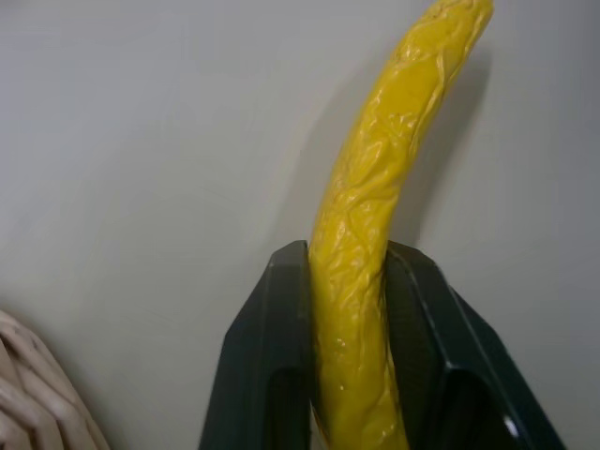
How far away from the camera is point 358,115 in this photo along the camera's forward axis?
0.093m

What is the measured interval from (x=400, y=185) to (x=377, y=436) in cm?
5.3

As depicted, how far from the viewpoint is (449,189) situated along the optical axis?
0.108 meters

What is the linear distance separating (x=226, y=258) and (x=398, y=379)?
2.50 inches

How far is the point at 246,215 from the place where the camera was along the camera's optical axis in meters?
0.116

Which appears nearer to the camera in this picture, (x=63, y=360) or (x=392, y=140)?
(x=392, y=140)

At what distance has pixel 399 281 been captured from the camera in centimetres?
7.2

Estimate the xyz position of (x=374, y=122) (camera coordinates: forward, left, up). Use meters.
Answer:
(0.087, -0.018, 0.025)

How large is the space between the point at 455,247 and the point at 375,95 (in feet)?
0.156

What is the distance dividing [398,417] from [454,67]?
0.269 ft

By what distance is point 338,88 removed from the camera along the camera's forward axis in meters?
0.119

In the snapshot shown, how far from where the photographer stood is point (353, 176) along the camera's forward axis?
8.4 centimetres

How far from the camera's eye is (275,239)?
0.369 feet

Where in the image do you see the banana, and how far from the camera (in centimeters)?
[362, 262], 7.7 centimeters

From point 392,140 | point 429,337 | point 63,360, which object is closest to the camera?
point 429,337

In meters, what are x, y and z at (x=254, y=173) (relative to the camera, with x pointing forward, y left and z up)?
(0.118, 0.014, 0.017)

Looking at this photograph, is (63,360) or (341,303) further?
(63,360)

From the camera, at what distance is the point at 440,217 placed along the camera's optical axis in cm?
10.6
